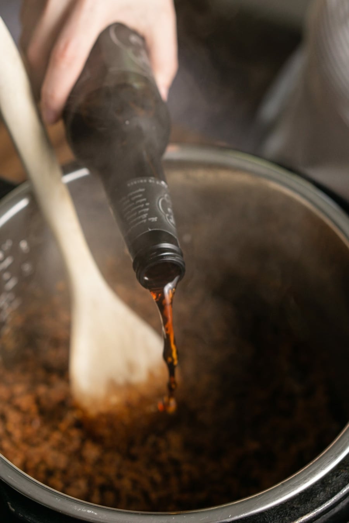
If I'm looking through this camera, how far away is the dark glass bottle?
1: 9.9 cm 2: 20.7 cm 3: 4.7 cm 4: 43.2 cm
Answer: 4
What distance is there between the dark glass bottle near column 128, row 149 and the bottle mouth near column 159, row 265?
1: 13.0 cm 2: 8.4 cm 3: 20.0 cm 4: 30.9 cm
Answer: 2
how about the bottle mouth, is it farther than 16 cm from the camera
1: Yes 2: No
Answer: 1
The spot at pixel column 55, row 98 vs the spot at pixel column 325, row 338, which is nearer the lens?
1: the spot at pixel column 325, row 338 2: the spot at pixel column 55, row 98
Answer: 2
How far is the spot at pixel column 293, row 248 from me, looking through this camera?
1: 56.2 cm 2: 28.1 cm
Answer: 1
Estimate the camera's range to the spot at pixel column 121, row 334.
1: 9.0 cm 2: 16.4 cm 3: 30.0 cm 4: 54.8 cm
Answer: 4
